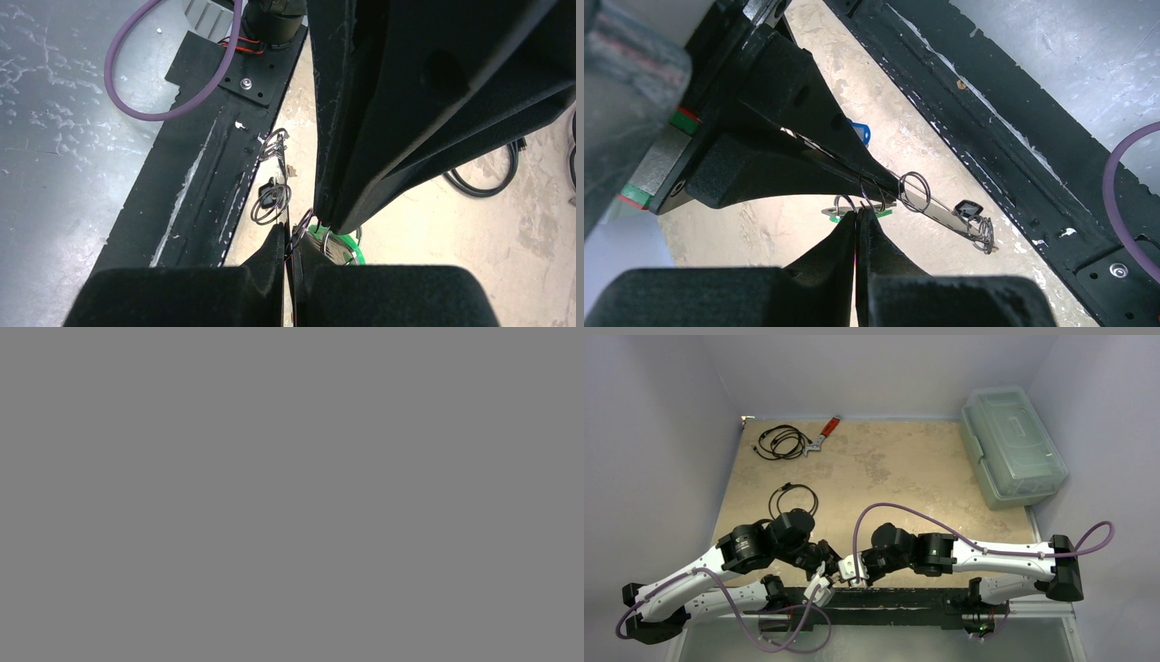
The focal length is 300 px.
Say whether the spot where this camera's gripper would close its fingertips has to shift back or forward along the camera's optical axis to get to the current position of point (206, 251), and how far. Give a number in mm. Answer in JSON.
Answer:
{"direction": "forward", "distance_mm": 155}

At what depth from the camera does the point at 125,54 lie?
308 mm

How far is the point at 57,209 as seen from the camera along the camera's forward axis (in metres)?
0.27

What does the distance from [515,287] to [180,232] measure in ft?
1.53

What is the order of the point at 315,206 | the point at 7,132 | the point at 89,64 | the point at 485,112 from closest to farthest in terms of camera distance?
the point at 485,112 < the point at 315,206 < the point at 7,132 < the point at 89,64

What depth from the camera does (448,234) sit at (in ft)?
1.32

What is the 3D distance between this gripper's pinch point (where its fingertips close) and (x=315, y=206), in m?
0.04

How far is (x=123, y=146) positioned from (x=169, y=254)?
11.7cm

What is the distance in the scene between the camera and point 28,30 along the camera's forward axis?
284mm

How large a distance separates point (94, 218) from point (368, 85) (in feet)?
0.98

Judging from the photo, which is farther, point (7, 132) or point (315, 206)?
point (7, 132)

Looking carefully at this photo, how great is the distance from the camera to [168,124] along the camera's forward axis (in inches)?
12.18

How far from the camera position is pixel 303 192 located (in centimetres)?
35.0

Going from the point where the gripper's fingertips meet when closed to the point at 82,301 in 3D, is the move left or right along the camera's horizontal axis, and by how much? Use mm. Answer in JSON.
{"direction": "left", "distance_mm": 21}

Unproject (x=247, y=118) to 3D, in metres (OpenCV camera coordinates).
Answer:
(-0.052, -0.056, 0.342)

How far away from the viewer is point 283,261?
0.305ft

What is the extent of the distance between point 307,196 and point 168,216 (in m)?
0.15

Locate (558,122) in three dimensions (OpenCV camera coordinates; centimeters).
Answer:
(46.8, -7.8, 51.5)

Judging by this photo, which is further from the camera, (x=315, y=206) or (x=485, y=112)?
(x=315, y=206)

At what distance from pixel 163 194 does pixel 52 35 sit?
0.19 m

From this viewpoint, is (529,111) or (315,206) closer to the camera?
(529,111)

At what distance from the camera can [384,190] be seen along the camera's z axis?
92 millimetres

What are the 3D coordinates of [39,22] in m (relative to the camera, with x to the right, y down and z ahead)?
(-0.251, -0.143, 0.288)

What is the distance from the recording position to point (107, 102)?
0.29 metres

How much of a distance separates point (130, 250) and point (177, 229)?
0.151 ft

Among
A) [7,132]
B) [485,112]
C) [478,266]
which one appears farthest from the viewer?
[478,266]

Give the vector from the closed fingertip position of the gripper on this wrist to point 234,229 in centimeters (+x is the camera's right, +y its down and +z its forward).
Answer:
(-6.1, 4.0, 16.9)
